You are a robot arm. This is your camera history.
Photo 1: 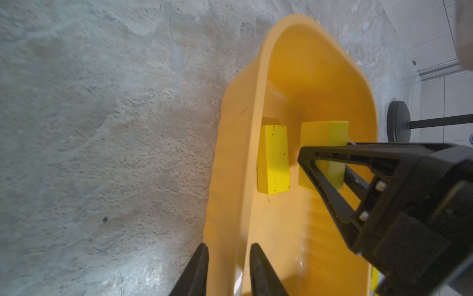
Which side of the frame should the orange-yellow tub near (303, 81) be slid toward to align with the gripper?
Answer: Left.
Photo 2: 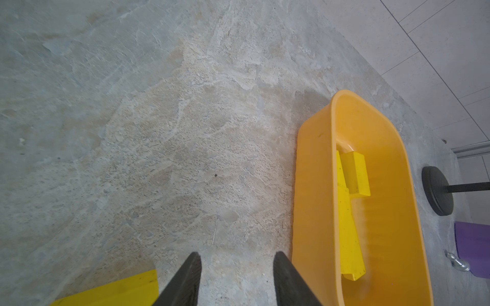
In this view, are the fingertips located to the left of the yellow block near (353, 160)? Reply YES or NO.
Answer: YES.
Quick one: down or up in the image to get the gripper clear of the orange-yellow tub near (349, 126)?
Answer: Down.
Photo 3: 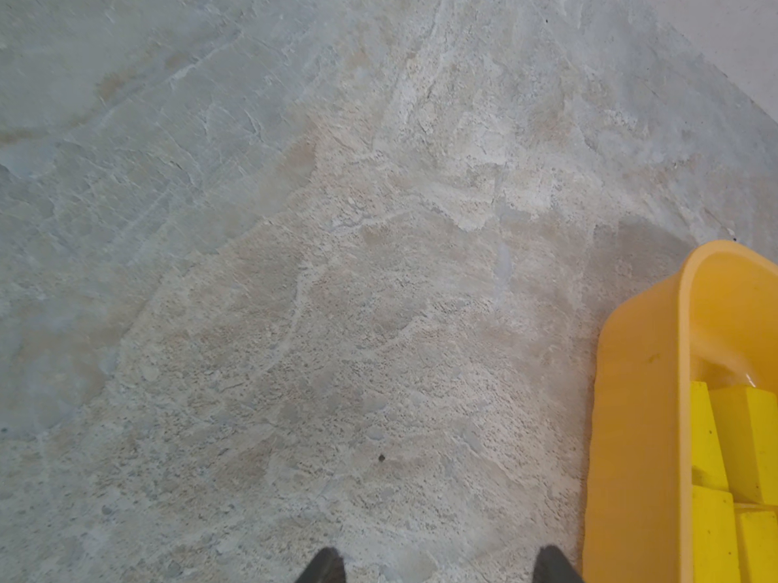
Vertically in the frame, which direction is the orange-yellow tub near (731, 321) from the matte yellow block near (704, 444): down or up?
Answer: Up.
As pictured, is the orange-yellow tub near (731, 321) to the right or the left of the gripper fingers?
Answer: Right.
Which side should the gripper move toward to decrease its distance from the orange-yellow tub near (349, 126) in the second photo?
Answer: Right.
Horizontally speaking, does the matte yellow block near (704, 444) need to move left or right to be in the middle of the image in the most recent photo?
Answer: Left.
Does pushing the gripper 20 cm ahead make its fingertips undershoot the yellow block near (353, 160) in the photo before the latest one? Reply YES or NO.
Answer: NO.
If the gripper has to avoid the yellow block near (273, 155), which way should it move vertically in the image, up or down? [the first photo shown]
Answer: Down.
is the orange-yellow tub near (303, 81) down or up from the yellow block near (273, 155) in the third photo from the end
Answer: Up.
